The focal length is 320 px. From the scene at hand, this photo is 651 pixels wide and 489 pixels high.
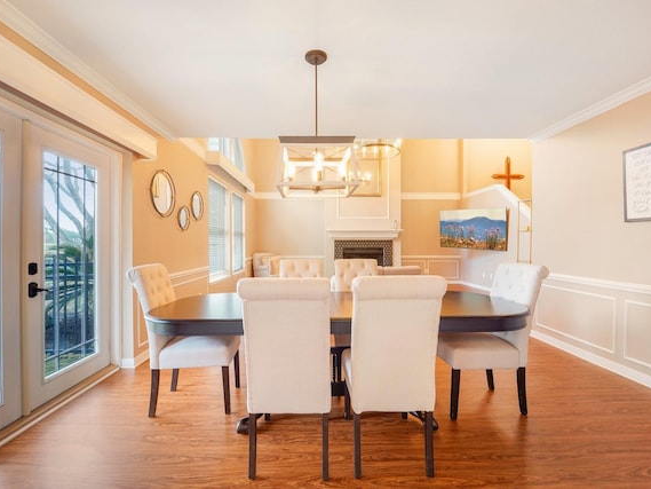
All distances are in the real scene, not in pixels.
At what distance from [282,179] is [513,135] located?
3120 millimetres

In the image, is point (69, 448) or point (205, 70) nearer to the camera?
point (69, 448)

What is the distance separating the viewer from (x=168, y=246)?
3401 millimetres

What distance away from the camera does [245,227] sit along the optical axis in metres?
6.76

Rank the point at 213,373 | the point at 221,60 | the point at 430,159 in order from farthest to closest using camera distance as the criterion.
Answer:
the point at 430,159, the point at 213,373, the point at 221,60

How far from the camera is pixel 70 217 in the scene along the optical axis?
2.32 metres

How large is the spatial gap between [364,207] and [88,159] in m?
5.42

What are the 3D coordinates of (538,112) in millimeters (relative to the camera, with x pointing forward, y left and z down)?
(3168, -2043, -1267)

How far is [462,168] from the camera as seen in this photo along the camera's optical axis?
7462 millimetres

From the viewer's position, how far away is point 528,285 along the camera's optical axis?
2245mm

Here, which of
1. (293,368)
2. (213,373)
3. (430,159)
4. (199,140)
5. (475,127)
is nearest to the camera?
(293,368)

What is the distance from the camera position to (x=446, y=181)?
301 inches

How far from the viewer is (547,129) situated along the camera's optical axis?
11.9 feet

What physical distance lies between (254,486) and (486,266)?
5.89 metres

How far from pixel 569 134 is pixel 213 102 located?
3572mm

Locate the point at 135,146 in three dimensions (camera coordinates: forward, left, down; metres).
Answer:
(2.70, 1.62, -0.84)

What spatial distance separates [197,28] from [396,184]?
19.1ft

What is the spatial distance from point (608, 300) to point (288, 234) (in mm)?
5908

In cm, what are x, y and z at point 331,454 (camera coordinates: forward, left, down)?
(175, -3, 114)

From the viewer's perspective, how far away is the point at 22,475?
1539 millimetres

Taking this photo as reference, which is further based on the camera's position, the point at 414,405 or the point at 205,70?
the point at 205,70

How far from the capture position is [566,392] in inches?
98.6

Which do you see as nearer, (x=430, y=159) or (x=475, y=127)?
(x=475, y=127)
